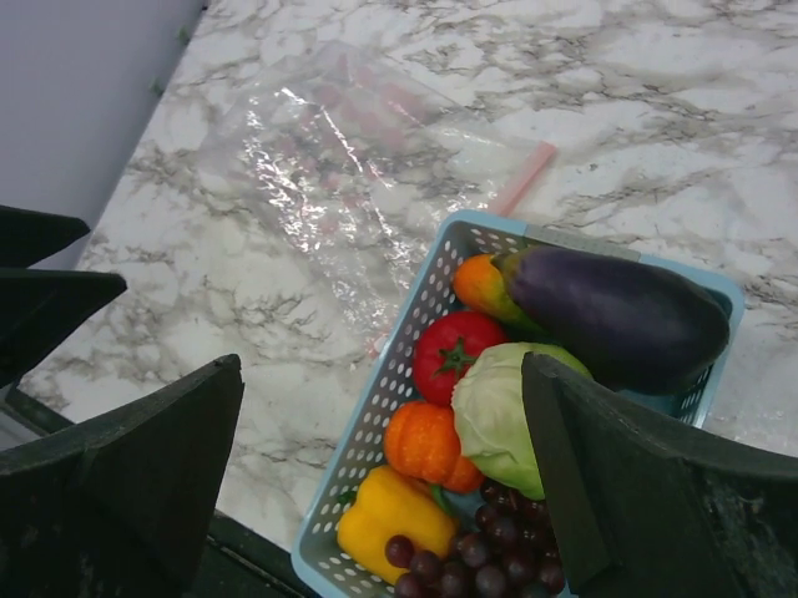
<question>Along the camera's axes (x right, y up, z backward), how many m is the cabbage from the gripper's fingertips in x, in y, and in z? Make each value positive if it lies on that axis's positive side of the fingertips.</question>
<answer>(0.055, -0.037, -0.135)</answer>
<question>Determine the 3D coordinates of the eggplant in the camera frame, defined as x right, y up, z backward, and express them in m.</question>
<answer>(0.134, -0.012, -0.276)</answer>
